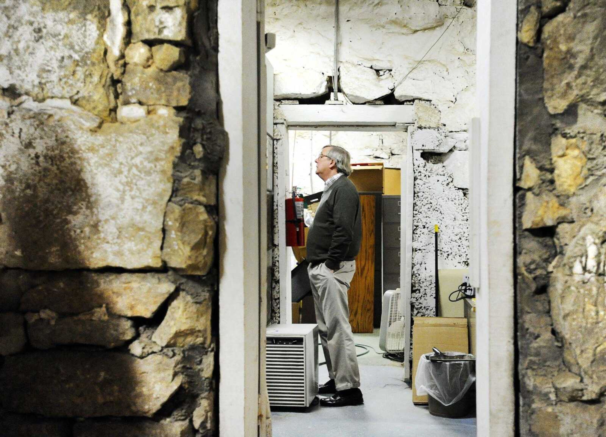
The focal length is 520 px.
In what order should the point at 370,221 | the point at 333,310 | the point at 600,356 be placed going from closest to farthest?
the point at 600,356, the point at 333,310, the point at 370,221

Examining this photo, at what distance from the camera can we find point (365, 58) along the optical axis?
12.6 feet

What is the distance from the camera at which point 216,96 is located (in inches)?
54.8

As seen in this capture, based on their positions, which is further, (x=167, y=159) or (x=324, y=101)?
(x=324, y=101)

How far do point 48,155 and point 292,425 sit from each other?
94.0 inches

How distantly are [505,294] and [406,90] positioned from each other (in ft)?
9.06

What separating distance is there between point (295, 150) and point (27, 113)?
16.3 feet

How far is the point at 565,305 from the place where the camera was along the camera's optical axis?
126 cm

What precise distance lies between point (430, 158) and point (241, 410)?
2.88 metres

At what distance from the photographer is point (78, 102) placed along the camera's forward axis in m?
1.37

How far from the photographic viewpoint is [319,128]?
12.9 ft

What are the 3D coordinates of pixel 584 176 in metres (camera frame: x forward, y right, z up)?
(1.26, 0.68, 0.10)

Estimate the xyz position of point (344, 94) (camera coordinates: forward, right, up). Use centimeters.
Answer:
(385, 31, 92)

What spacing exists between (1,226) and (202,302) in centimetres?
57

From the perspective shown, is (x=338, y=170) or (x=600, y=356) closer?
(x=600, y=356)

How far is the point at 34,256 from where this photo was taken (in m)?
1.37

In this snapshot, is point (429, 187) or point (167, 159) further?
point (429, 187)

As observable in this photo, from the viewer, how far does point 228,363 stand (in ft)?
4.60

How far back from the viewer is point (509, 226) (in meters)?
1.33

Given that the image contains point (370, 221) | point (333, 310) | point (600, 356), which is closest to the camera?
point (600, 356)

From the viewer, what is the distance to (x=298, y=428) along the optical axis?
3.12 m

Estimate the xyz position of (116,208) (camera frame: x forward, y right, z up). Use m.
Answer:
(1.36, -0.49, 0.03)

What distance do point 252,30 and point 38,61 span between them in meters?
0.57
